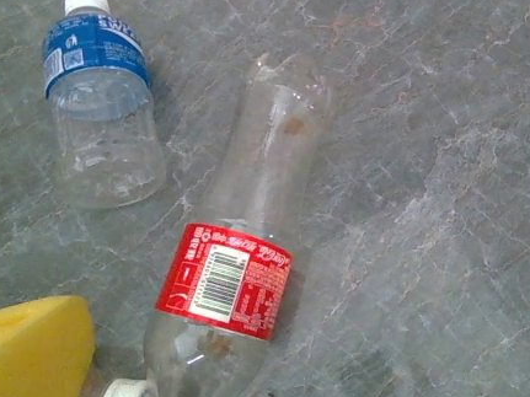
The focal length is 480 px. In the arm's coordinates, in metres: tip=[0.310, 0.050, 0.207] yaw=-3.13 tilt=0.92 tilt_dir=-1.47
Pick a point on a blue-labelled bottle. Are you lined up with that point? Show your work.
Blue-labelled bottle: pixel (111, 161)
Spot straight below the gripper: (369, 359)
Offset right in the picture ≈ -0.141 m
Offset up in the picture ≈ 0.102 m
Picture right, in the arm's axes = (cos(yaw), sin(yaw)) = (cos(-3.13), sin(-3.13)) = (-1.000, -0.012)
Picture up, in the arm's axes = (-sin(yaw), cos(yaw)) = (0.012, -1.000)
Move = offset right * picture right + offset up * picture up = -0.141 * (-1.000, -0.012) + 0.102 * (0.012, -1.000) = (0.142, -0.100) m
Target = tip + move = (0.310, 0.050) + (0.142, -0.100) = (0.452, -0.050) m
Length of the move = sqrt(0.142^2 + (-0.100)^2) = 0.174 m
Lined up (within 0.02 m)? 0.174 >= 0.02, so no
